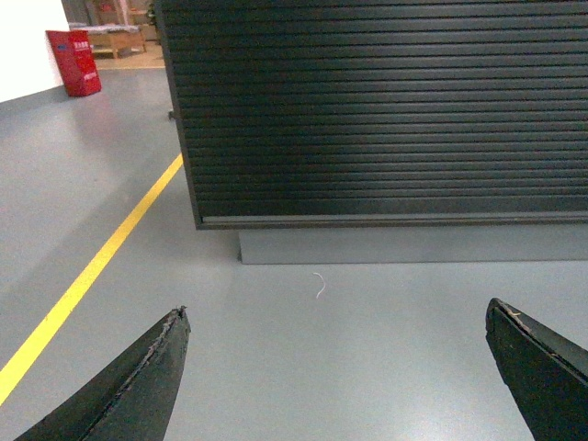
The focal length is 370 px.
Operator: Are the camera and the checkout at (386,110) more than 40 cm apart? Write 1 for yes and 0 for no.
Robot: 1
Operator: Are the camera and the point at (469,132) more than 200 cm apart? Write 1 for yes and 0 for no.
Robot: 0
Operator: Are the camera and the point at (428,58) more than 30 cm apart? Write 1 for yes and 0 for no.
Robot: 1
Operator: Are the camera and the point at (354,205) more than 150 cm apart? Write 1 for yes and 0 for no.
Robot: 0
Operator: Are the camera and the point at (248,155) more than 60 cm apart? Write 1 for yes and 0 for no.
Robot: 1
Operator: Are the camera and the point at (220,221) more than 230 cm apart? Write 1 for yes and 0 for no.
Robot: 0
